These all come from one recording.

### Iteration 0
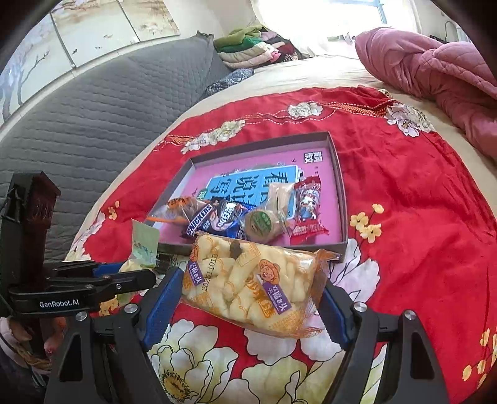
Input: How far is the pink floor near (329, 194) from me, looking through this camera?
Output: approx. 232 millimeters
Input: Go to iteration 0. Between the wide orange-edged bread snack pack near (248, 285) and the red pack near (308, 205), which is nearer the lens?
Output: the wide orange-edged bread snack pack

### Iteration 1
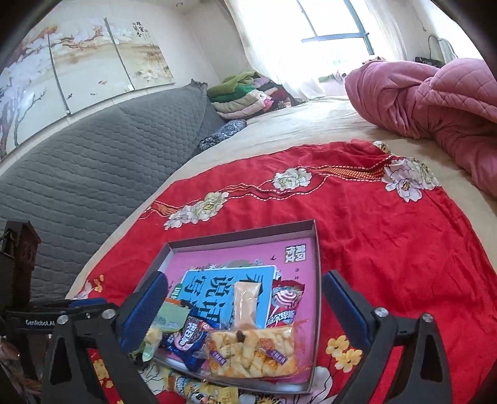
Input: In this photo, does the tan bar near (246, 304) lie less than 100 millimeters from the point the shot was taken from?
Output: nope
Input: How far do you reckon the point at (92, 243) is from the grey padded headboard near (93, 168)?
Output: approx. 339 millimeters
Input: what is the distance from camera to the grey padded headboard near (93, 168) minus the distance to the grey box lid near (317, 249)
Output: approx. 413 millimeters
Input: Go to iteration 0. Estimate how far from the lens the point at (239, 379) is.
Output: approx. 125 millimeters
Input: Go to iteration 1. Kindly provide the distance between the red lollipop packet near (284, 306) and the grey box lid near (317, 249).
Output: approx. 84 millimeters
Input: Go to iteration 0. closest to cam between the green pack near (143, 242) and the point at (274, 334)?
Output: the point at (274, 334)
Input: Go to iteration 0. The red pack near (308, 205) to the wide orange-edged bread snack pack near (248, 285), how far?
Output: approx. 124 millimeters
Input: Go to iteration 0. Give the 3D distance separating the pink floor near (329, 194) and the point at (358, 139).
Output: approx. 141 millimeters
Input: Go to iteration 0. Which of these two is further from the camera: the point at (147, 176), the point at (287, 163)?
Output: the point at (147, 176)
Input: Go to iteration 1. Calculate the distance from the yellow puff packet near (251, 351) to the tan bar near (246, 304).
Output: approx. 75 millimeters
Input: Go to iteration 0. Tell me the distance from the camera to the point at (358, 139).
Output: approx. 271 millimeters
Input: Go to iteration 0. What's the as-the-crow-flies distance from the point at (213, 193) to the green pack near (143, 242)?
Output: approx. 179 millimeters
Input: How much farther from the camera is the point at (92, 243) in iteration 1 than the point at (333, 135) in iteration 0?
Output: 269 millimeters
